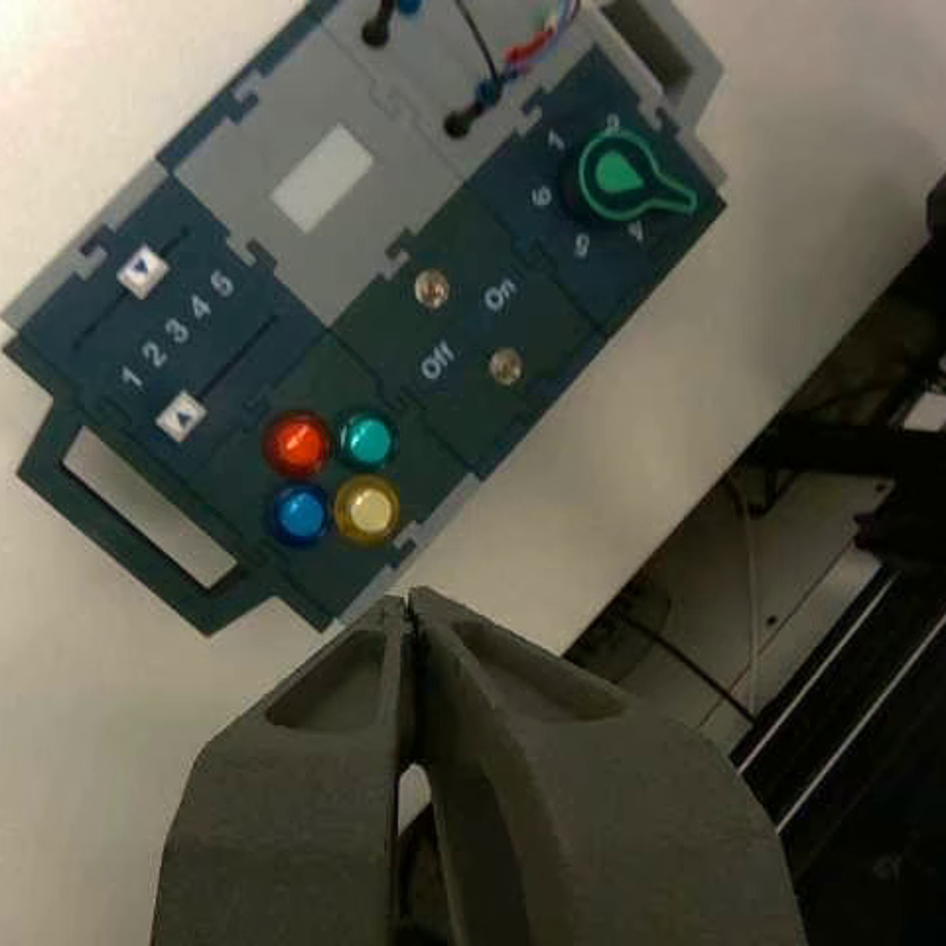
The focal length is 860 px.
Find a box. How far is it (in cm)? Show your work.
Pixel: (365, 336)
Endpoints: (202, 109), (539, 420)
Apparent size = sqrt((539 - 202)^2 + (420 - 109)^2) = 459 px
Actual size ≈ 22.0 cm
Depth = focal length * actual size / apparent size = 860 * 22.0 / 459 = 41.2 cm
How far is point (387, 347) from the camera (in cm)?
41.5
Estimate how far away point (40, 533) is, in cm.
47.2
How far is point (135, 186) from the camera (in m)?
0.383
